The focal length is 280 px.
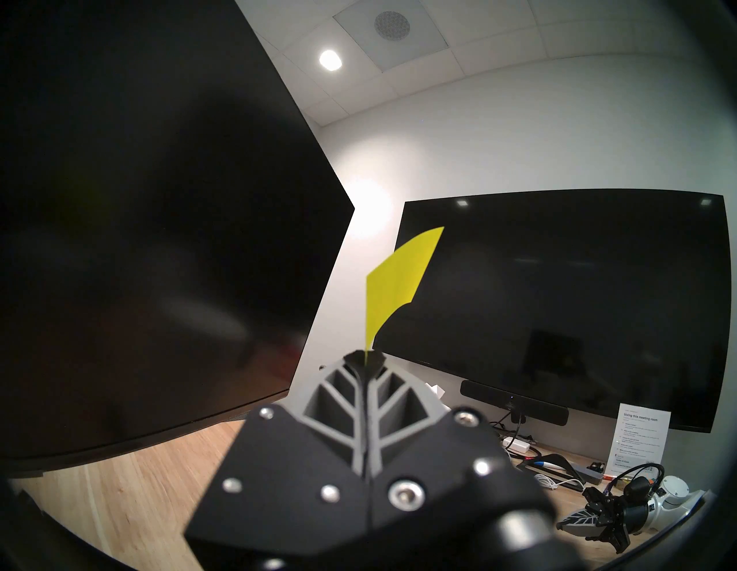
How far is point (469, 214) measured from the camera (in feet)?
4.846

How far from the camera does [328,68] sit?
2.165 meters

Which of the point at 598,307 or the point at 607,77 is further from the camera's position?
the point at 607,77

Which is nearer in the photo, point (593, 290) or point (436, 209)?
point (593, 290)

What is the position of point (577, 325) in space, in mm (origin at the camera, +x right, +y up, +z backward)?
(864, -170, -1055)

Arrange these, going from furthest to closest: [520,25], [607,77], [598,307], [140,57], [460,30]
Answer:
[460,30] > [520,25] > [607,77] > [598,307] > [140,57]

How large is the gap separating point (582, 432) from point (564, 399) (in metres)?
0.211

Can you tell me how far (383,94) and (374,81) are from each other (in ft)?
0.525

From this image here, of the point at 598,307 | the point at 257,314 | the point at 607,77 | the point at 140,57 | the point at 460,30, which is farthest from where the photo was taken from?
the point at 460,30

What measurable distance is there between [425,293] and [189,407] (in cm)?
138.6

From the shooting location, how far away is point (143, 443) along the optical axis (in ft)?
0.650

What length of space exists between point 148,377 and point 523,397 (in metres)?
1.302

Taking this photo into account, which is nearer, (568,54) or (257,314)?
(257,314)

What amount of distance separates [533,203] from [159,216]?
58.72 inches

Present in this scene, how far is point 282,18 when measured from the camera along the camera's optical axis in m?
1.711

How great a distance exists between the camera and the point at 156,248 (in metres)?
0.178

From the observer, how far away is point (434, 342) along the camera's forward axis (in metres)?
1.436

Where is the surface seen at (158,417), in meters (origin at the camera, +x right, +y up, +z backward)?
(-0.178, -0.115, -0.211)

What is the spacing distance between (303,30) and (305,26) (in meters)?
0.046

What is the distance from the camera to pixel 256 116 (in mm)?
226

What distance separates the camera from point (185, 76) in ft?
0.508

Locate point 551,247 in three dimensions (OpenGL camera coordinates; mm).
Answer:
(828, 165, -1182)

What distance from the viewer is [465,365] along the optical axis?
1.315 metres
